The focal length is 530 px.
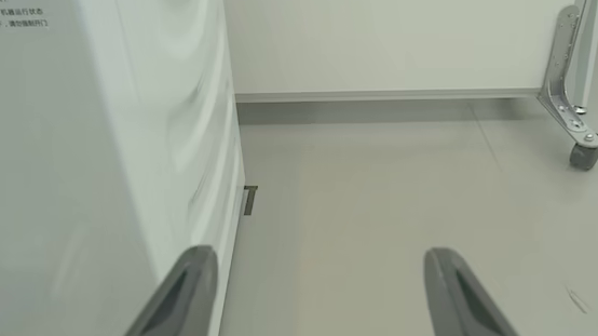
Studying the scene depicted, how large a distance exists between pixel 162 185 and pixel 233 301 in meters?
0.317

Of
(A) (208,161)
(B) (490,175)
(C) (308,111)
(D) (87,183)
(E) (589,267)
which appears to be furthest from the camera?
(C) (308,111)

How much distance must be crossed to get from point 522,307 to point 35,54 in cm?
62.2

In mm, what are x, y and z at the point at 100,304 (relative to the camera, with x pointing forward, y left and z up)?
(429, 166, -112)

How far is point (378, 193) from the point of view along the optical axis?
3.044 ft

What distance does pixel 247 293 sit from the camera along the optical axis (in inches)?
28.49

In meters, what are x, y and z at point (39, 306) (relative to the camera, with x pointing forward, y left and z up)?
(0.429, 0.218, -0.114)

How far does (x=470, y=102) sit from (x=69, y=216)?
41.03 inches

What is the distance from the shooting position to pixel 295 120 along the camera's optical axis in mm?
1201

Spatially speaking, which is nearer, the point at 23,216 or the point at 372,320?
the point at 23,216

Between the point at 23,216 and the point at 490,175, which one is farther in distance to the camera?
the point at 490,175

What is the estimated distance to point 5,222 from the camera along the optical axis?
0.384 meters

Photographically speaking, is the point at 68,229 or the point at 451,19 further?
the point at 451,19

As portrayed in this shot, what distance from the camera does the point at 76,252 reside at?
0.399 metres

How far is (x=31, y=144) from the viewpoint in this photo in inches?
13.86

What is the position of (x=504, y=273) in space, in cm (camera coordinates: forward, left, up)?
(73.8, -28.9, -14.9)

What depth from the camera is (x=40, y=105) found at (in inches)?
13.28

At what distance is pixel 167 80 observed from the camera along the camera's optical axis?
479 millimetres

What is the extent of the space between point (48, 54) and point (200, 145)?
289 millimetres

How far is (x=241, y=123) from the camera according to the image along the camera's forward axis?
46.78 inches

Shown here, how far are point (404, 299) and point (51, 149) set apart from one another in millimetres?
498

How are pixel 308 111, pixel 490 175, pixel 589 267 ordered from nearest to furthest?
1. pixel 589 267
2. pixel 490 175
3. pixel 308 111

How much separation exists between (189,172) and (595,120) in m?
0.962
